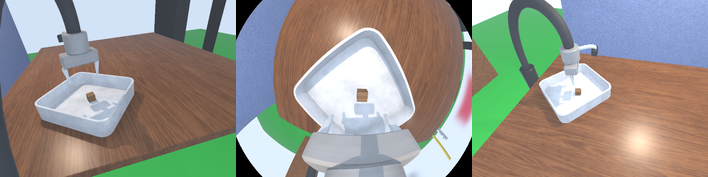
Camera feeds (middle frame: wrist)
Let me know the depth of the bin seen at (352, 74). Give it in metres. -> 0.211 m
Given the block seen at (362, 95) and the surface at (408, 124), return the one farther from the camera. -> the surface at (408, 124)
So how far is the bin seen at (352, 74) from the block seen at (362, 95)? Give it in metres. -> 0.061 m
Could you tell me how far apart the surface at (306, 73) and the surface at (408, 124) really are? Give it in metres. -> 0.425 m
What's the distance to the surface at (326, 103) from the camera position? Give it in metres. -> 0.239 m
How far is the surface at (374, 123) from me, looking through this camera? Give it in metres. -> 0.265 m
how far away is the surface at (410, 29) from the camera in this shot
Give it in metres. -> 0.161 m
